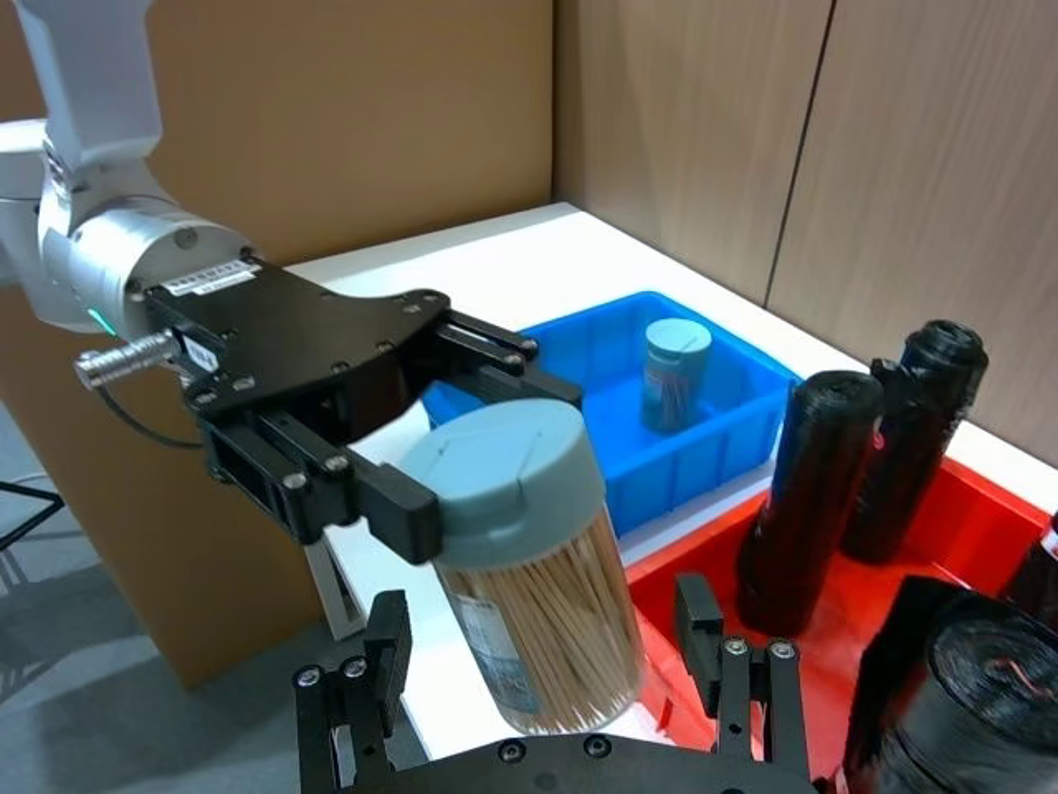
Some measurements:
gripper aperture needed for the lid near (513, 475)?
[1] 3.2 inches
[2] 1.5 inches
[2]
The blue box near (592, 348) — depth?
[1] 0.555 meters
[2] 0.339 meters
[1]
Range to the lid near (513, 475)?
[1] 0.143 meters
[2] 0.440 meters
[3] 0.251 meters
[1]
